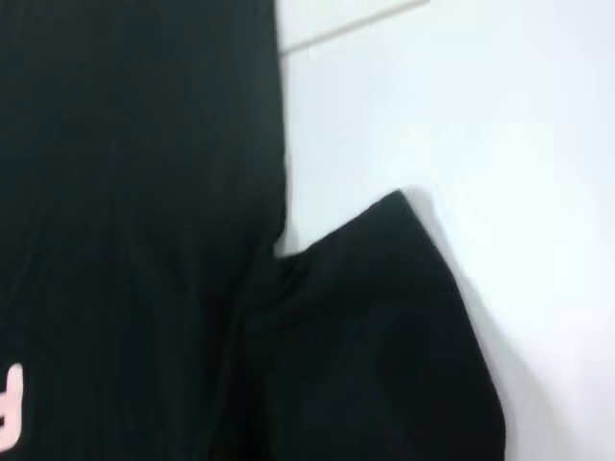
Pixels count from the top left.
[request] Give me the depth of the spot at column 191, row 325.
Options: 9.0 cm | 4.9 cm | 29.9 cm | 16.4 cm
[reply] 29.9 cm
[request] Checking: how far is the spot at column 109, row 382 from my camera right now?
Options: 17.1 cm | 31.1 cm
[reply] 31.1 cm
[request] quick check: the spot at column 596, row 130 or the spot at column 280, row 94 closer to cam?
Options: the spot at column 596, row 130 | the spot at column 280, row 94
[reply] the spot at column 596, row 130
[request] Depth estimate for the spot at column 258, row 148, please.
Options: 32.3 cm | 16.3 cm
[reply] 32.3 cm
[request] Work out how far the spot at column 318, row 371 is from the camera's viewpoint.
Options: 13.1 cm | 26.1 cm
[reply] 26.1 cm
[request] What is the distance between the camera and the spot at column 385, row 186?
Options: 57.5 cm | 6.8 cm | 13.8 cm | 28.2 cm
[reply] 28.2 cm
